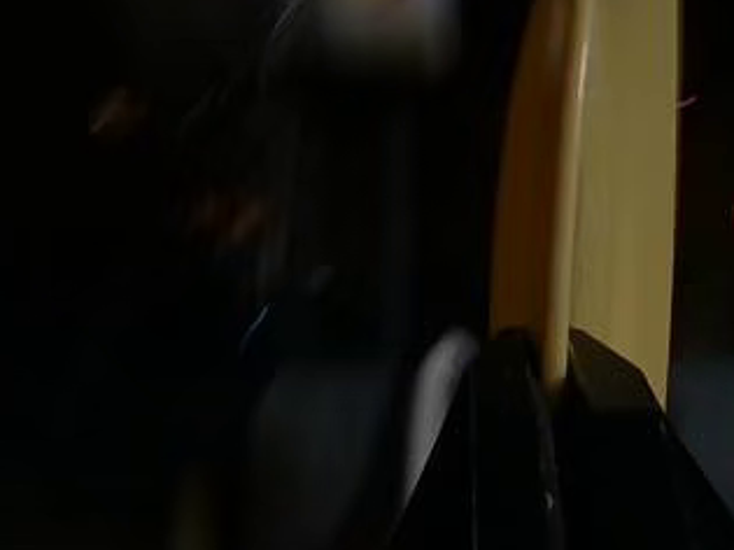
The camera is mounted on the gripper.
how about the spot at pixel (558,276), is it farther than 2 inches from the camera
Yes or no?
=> Yes.
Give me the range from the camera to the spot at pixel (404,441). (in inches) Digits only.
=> 16.0
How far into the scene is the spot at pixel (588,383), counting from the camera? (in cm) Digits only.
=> 8.6
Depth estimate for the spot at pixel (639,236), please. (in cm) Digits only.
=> 22.8
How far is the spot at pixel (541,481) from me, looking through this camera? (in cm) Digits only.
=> 7.7
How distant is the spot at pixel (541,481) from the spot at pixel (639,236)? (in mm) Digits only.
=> 163
